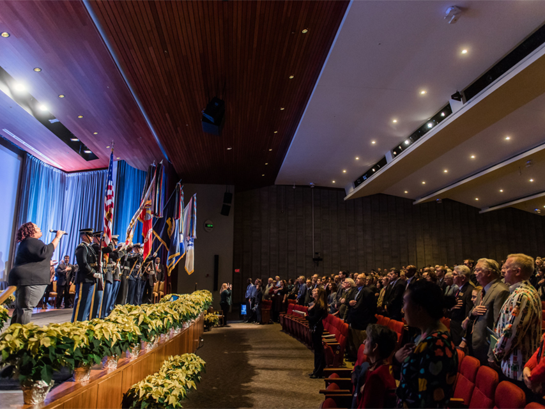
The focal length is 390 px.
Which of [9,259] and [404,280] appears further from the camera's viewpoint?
[9,259]

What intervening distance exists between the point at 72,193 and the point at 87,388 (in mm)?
13323

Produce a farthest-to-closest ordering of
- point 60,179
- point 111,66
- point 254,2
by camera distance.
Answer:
1. point 60,179
2. point 111,66
3. point 254,2

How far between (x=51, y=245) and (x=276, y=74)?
5660 mm

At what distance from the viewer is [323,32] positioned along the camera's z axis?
6.91 meters

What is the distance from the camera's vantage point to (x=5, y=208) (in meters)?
11.2

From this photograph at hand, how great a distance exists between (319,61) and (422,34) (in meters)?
2.00

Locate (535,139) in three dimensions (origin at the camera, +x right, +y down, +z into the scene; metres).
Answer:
(7.99, -1.97, 11.68)

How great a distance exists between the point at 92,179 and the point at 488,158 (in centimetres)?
1431

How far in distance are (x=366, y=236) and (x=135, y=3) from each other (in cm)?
1617

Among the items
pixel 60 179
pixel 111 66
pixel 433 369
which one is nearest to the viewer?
pixel 433 369

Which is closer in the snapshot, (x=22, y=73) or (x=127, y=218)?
(x=22, y=73)

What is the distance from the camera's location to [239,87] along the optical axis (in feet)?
28.2

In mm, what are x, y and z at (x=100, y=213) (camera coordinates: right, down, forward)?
(-6262, 339, 14194)

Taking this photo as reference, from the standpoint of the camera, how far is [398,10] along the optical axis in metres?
6.49

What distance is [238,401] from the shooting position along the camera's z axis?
14.7 ft

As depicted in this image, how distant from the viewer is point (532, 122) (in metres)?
10.6

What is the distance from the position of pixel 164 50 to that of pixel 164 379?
18.6ft

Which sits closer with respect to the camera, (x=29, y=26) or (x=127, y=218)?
(x=29, y=26)

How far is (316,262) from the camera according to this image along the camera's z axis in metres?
18.7

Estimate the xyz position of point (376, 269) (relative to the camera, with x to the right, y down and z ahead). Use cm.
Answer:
(514, 320, 1907)

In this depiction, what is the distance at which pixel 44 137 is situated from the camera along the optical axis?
10.9 metres

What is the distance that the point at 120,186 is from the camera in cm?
1299
